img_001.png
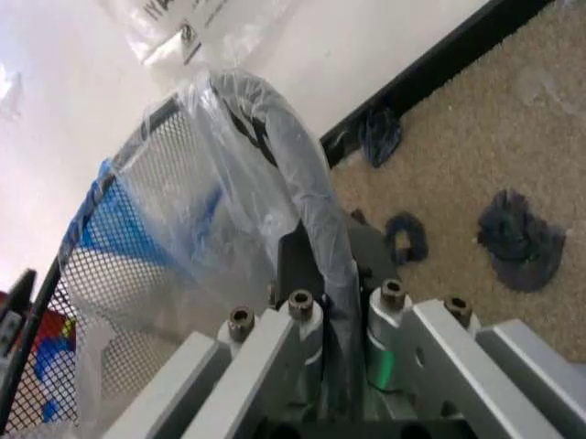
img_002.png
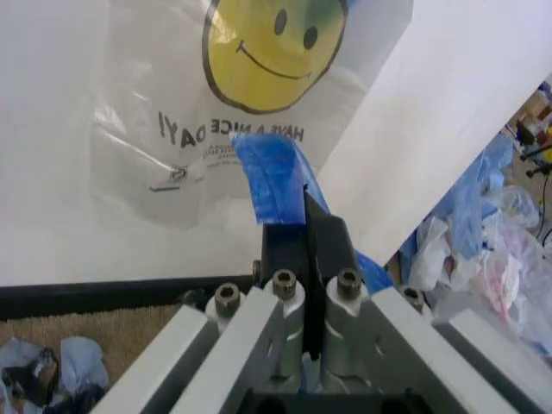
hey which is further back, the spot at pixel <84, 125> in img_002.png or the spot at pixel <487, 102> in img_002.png the spot at pixel <487, 102> in img_002.png
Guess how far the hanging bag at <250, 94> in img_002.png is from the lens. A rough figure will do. ~278 millimetres
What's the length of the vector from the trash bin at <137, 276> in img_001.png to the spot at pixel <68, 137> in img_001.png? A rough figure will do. ~346 millimetres
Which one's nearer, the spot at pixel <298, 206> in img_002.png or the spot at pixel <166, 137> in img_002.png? the spot at pixel <298, 206> in img_002.png
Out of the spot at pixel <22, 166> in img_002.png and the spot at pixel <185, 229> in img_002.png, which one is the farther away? the spot at pixel <185, 229> in img_002.png
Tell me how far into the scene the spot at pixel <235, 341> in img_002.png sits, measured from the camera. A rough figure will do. ~68 millimetres
